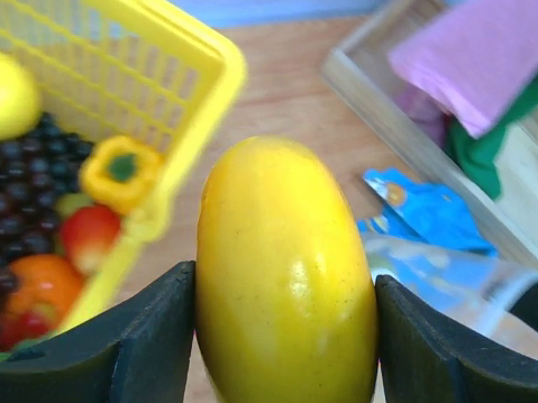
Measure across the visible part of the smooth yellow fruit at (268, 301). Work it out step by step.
Real size: about 5.3 cm
Endpoints: (195, 301), (375, 301)
Size in pixels = 375 - 195 = 180 px
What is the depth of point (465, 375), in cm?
7.2
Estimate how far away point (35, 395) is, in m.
0.054
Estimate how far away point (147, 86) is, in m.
0.364
